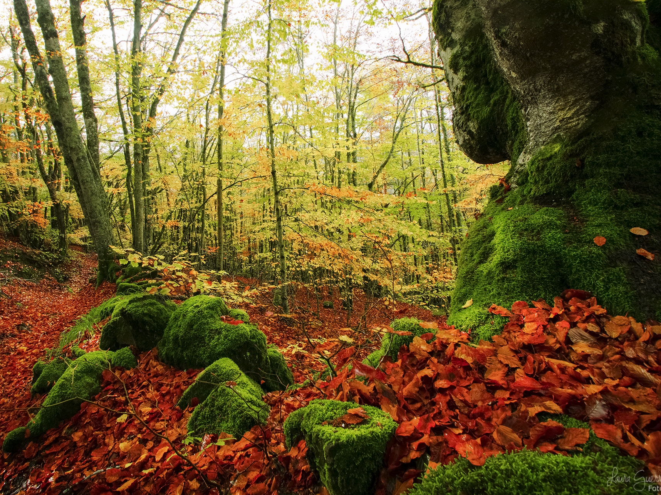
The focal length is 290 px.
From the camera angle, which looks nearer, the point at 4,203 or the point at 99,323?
the point at 99,323

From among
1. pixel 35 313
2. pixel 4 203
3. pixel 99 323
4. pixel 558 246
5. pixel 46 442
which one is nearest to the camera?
pixel 558 246

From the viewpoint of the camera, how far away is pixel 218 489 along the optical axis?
1781mm

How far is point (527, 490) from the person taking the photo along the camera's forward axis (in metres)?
1.02

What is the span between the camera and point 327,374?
2.61 m

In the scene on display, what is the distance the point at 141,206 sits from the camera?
27.4 ft

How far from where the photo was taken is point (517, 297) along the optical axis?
233 cm

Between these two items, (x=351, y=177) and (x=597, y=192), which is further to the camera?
(x=351, y=177)

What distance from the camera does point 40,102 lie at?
11416 mm

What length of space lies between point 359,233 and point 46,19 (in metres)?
7.88

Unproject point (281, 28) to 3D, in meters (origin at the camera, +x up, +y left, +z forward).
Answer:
(5.19, 1.18, 6.88)

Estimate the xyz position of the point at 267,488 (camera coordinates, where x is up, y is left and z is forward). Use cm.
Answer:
(-141, 38, 171)

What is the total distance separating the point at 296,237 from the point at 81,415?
19.4 ft

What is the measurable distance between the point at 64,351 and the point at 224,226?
14.4m

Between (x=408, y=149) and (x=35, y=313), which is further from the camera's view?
(x=408, y=149)

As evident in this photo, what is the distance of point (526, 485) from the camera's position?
102 cm

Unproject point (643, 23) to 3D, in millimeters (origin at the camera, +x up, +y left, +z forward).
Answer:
(1930, -2668, 2752)

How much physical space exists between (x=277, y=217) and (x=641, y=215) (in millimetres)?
6343

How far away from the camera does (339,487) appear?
4.46 ft

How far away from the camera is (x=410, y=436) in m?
1.47

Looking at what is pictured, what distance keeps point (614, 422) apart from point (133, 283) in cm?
666

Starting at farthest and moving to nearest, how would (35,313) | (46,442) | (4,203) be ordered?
(4,203) > (35,313) > (46,442)

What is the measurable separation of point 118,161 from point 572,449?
21.2 meters
